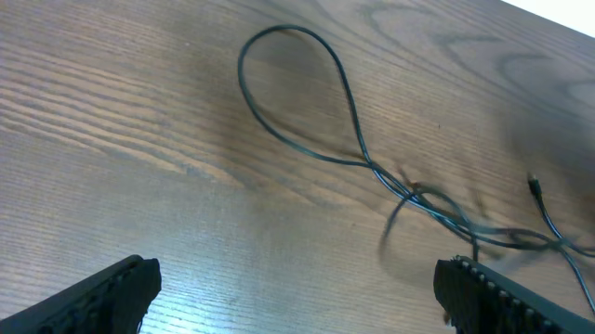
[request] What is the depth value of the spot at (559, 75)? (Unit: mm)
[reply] 432mm.
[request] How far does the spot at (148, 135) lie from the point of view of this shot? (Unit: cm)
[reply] 29.5cm.
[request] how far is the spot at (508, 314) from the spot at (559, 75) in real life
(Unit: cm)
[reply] 51.9cm.
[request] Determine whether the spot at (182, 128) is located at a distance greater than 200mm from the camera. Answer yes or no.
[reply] Yes.
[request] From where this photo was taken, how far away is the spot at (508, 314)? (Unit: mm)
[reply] 67mm.
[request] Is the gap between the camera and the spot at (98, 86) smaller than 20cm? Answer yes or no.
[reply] No.
